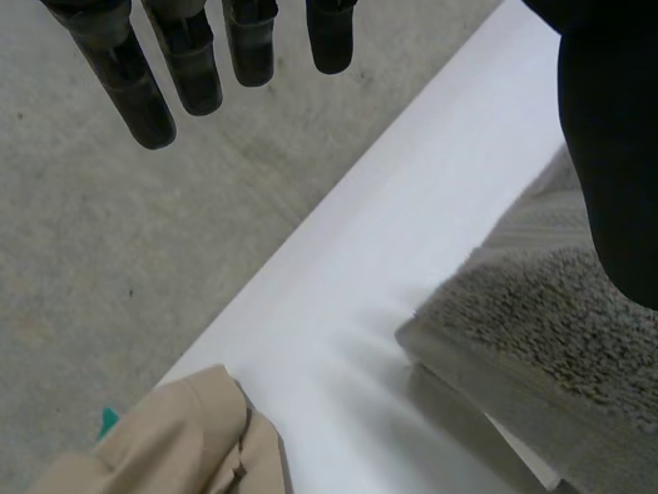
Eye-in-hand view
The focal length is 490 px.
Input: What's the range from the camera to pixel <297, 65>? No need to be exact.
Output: Looks like 26 inches.
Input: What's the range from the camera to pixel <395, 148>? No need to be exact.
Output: Looks like 23 inches.
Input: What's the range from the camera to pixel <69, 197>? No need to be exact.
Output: Looks like 23 inches.
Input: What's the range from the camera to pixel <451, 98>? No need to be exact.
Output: Looks like 22 inches.
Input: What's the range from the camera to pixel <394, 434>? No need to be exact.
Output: Looks like 9 inches.
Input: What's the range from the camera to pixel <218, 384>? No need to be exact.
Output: Looks like 14 inches.
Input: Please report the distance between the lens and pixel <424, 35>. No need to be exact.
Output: That's 29 inches.
